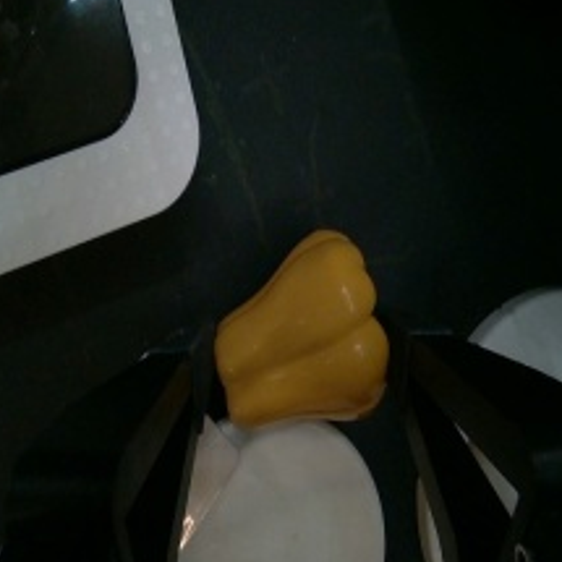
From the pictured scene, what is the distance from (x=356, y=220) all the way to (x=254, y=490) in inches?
3.34

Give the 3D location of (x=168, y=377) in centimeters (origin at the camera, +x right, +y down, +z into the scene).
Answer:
(-2.7, 1.8, 10.0)

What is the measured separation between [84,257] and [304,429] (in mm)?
90

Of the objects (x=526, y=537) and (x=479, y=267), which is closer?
(x=526, y=537)

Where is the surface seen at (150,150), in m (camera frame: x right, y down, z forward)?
(-0.038, -0.029, 0.120)

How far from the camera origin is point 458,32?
0.165m

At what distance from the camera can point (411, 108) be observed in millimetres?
163

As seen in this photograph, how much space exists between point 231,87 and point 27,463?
11.1cm

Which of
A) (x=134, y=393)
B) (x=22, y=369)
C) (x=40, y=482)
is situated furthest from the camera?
(x=22, y=369)

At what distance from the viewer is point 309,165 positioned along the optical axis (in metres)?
0.155

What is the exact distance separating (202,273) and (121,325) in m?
0.031

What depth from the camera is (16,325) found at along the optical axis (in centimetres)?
13.5

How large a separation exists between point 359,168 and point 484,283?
2.65 inches

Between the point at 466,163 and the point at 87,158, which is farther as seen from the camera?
the point at 466,163

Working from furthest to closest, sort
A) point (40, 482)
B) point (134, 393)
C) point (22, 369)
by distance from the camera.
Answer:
point (22, 369) > point (134, 393) > point (40, 482)

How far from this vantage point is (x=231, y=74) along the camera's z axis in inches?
5.79

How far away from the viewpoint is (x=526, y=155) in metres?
0.175

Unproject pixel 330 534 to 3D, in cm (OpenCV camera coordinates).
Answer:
(1.9, 7.2, 15.4)

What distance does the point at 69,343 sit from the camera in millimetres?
139

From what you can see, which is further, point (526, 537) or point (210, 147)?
point (210, 147)

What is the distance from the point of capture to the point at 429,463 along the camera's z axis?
112 mm

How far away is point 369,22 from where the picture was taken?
15.7cm
